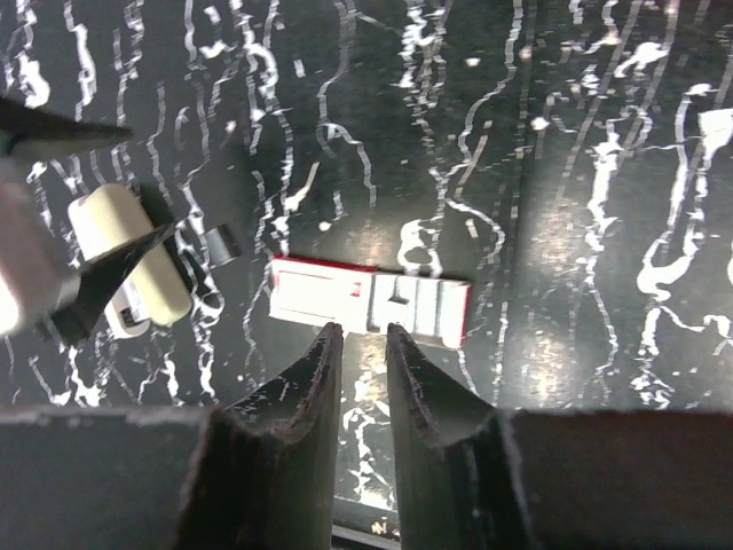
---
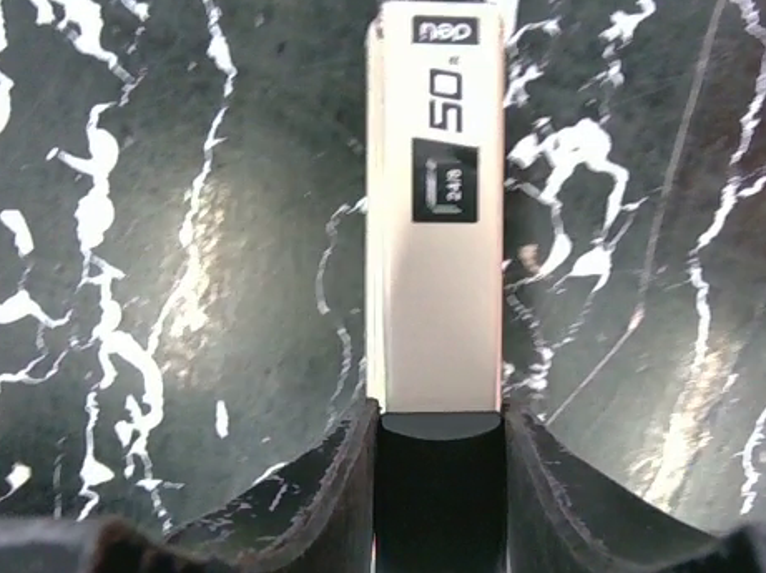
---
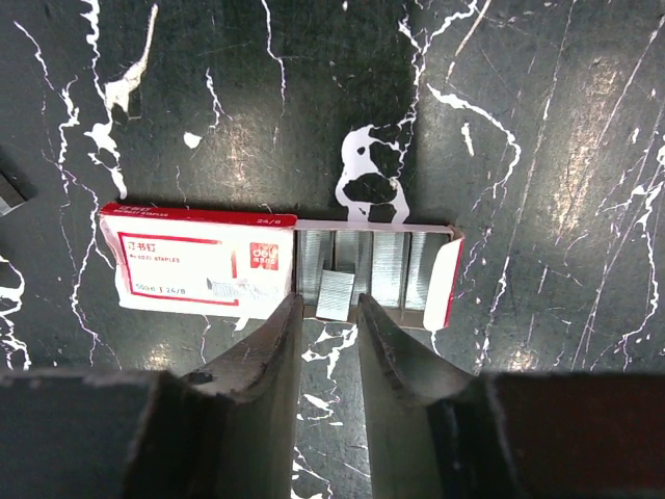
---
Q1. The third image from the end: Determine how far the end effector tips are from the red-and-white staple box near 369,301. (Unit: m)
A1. 0.125

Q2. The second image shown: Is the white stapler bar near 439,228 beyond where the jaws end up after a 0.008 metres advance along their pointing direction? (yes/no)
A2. yes

